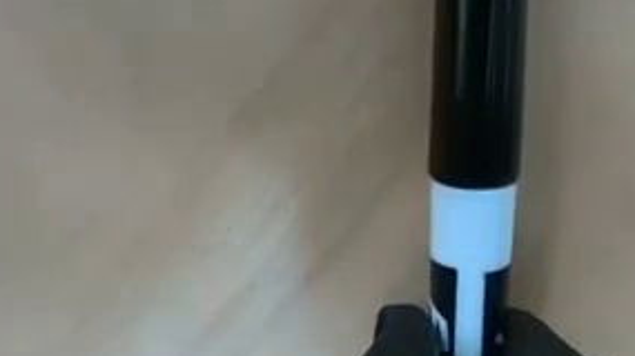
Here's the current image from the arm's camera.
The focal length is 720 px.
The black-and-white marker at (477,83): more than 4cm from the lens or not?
Yes
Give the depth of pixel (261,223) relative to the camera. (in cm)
8.4cm
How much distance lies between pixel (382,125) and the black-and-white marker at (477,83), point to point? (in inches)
0.5in
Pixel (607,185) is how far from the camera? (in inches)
3.1in
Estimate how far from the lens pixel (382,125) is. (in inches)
3.1in
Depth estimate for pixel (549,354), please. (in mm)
85mm
